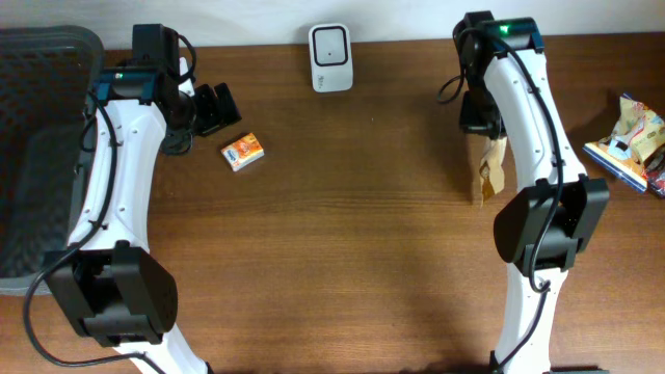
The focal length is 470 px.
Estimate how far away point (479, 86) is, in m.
0.667
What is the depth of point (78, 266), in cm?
48.2
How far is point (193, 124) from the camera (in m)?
0.699
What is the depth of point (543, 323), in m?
0.622
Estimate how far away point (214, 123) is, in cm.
72.0
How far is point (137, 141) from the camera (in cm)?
51.0
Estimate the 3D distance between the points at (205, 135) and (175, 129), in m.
0.065
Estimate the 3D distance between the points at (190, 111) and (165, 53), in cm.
8.7
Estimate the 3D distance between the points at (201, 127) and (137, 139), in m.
0.216
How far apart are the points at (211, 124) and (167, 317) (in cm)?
31.9
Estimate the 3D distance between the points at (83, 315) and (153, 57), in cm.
32.4
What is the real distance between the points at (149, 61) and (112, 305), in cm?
30.8
